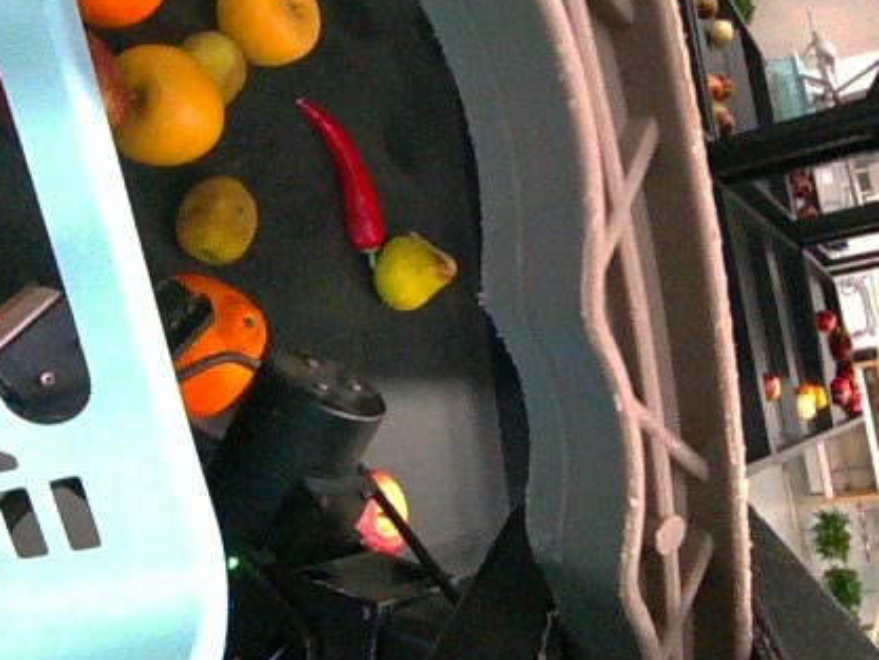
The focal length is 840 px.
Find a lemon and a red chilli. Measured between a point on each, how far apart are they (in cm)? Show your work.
Lemon: pixel (216, 218), depth ~ 60.1 cm
Red chilli: pixel (365, 220), depth ~ 78.0 cm
Offset across the image ~ 7.1 cm
Depth offset = 78.0 - 60.1 = 17.9 cm
Straight-line distance = sqrt(offset across the image**2 + depth offset**2) = sqrt(7.1**2 + 17.9**2) = 19.3 cm
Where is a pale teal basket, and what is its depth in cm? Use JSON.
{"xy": [127, 610], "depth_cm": 24.2}
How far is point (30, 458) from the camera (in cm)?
23.0
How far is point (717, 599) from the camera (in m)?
0.071
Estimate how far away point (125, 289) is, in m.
0.218
